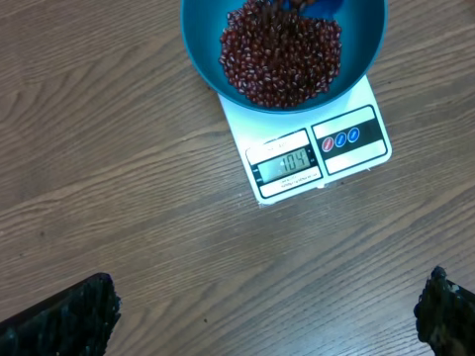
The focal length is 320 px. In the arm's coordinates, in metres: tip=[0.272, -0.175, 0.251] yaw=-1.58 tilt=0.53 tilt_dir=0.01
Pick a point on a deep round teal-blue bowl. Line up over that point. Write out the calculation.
Deep round teal-blue bowl: at (359, 15)
Where the gripper would land: (275, 226)
Error right in the image ~ 0.076 m
Error up in the image ~ 0.200 m
Image right, in the arm's axes = (cos(yaw), sin(yaw)) = (cos(-1.58), sin(-1.58)) = (-0.009, -1.000)
Image up, in the arm's axes = (-sin(yaw), cos(yaw)) = (1.000, -0.009)
Move = error right * image right + error up * image up = 0.076 * (-0.009, -1.000) + 0.200 * (1.000, -0.009) = (0.199, -0.078) m
Target = tip + move = (0.272, -0.175) + (0.199, -0.078) = (0.471, -0.253) m
Distance to move = sqrt(0.199**2 + (-0.078)**2) = 0.214 m
Lined up to begin with (within 0.02 m)? 0.214 >= 0.02, so no
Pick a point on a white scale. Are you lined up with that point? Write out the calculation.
White scale: at (305, 148)
Where the gripper would land: (275, 226)
Error right in the image ~ 0.030 m
Error up in the image ~ 0.082 m
Image right, in the arm's axes = (cos(yaw), sin(yaw)) = (cos(-1.58), sin(-1.58)) = (-0.009, -1.000)
Image up, in the arm's axes = (-sin(yaw), cos(yaw)) = (1.000, -0.009)
Move = error right * image right + error up * image up = 0.030 * (-0.009, -1.000) + 0.082 * (1.000, -0.009) = (0.082, -0.031) m
Target = tip + move = (0.272, -0.175) + (0.082, -0.031) = (0.354, -0.206) m
Distance to move = sqrt(0.082**2 + (-0.031)**2) = 0.088 m
Lined up (within 0.02 m)? 0.088 >= 0.02, so no
